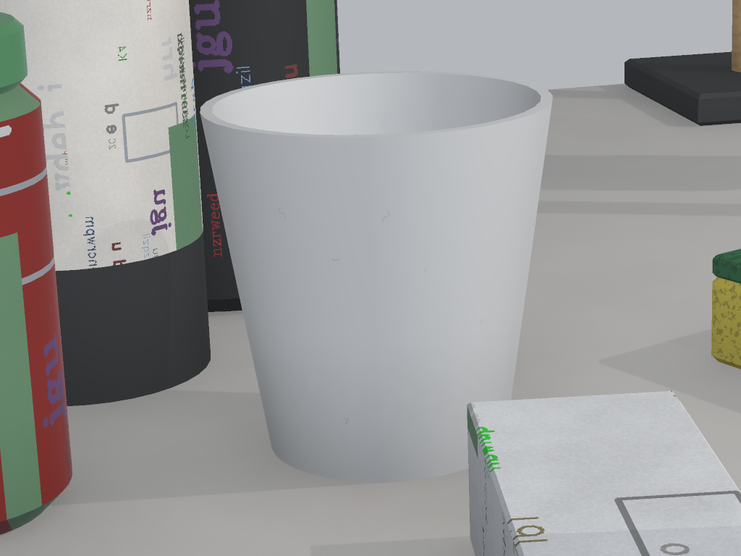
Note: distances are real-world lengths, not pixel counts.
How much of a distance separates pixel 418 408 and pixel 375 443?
0.047 ft

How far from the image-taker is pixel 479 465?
16.29 inches

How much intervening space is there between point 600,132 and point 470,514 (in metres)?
0.468

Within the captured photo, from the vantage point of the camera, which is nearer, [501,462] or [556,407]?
[501,462]

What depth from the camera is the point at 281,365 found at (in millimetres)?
479

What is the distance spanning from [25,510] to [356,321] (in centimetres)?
9.1

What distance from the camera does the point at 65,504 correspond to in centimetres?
47.3

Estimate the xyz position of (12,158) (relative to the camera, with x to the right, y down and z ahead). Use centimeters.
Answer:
(-8.1, -2.7, 43.5)

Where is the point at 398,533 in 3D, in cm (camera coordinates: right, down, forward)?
(0.7, 6.0, 44.9)

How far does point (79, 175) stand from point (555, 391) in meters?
0.146

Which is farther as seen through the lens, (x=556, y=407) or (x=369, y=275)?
(x=369, y=275)

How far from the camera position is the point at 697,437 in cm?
40.6

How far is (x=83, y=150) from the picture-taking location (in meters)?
0.525

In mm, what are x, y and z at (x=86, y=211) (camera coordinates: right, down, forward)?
(-79, -18, 530)

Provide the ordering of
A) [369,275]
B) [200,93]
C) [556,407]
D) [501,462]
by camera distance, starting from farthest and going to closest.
[200,93]
[369,275]
[556,407]
[501,462]

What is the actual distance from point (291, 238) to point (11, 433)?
0.080 metres

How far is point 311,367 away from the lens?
1.549 ft

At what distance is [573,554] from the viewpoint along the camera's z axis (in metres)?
0.351

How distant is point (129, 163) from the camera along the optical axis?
53.2 cm

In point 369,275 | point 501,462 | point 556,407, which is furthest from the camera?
point 369,275

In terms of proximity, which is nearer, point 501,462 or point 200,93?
point 501,462

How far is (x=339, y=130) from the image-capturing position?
1.725 ft
